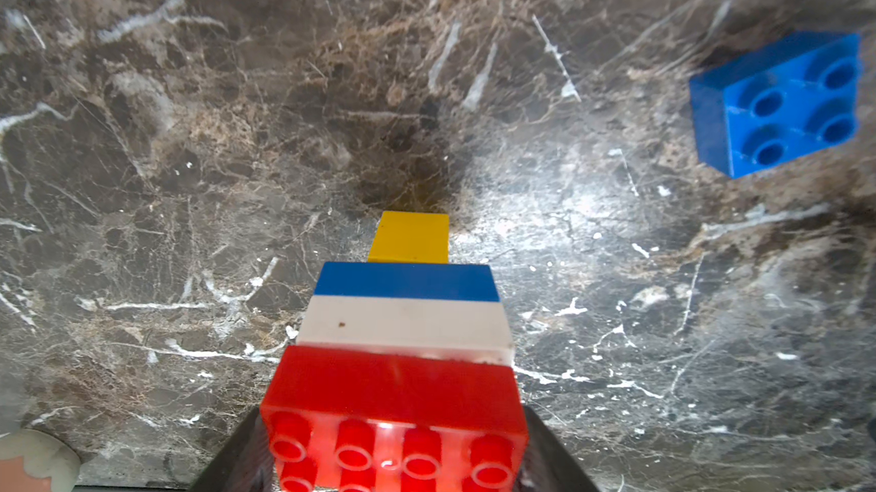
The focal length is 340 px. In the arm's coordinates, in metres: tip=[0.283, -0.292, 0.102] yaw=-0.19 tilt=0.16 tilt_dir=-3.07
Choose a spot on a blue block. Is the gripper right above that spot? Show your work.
Blue block: pixel (776, 103)
Going straight down, the gripper lands at: (390, 429)
Offset right in the picture ≈ 0.108 m
Offset up in the picture ≈ 0.072 m
Picture right, in the arm's axes = (cos(yaw), sin(yaw)) = (cos(-0.19), sin(-0.19)) = (0.982, -0.189)
Picture up, in the arm's axes = (-sin(yaw), cos(yaw)) = (0.189, 0.982)
Move = offset right · picture right + offset up · picture up = 0.108 · (0.982, -0.189) + 0.072 · (0.189, 0.982) = (0.120, 0.050) m
Goal = tip + move = (0.283, -0.292) + (0.120, 0.050) = (0.403, -0.242) m
Distance to move = √(0.120² + 0.050²) = 0.130 m
Lined up (within 0.02 m)? 0.130 ≥ 0.02, so no
